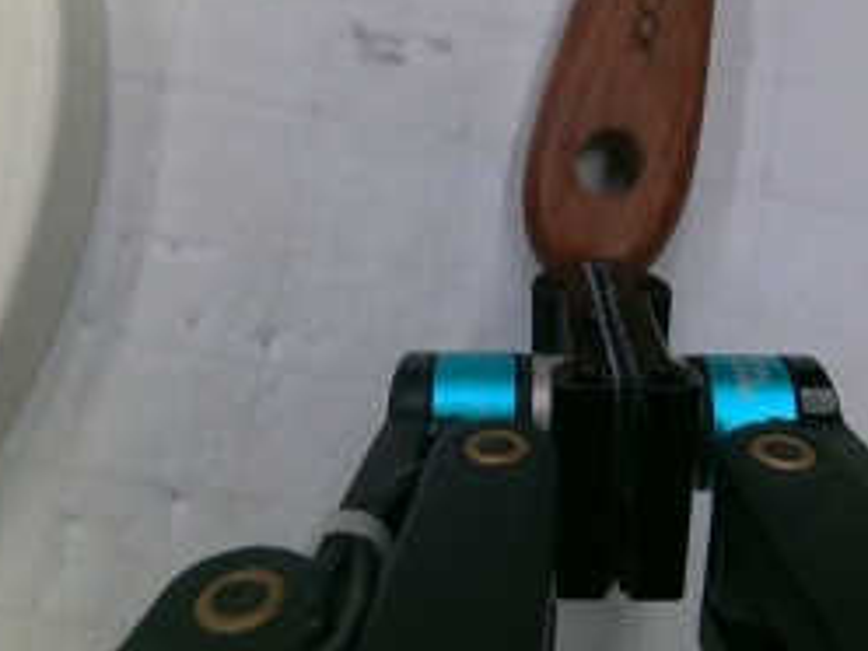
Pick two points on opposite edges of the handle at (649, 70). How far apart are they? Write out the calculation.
True size ≈ 1.9 cm
Endpoints: (557, 54), (705, 81)
Size in pixels = sqrt((705 - 557)^2 + (81 - 54)^2) = 150 px
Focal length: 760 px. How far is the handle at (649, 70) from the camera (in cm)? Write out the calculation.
Depth = focal length * true size / size in pixels = 760 * 1.9 / 150 = 9.6 cm
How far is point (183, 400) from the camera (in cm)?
10.9
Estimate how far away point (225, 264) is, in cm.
11.2
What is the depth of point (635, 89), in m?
0.097
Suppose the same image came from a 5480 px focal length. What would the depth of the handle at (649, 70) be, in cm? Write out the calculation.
Depth = focal length * true size / size in pixels = 5480 * 1.9 / 150 = 69.4 cm
